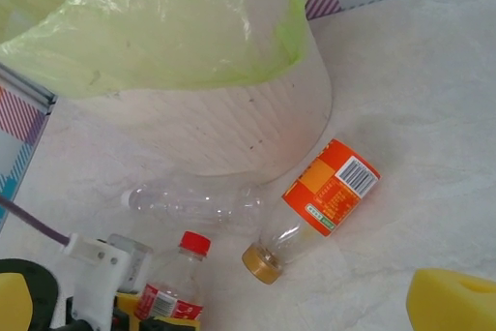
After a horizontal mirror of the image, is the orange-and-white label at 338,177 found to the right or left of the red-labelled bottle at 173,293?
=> Left.
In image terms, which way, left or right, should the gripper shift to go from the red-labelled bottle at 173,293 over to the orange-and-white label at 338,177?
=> Right.
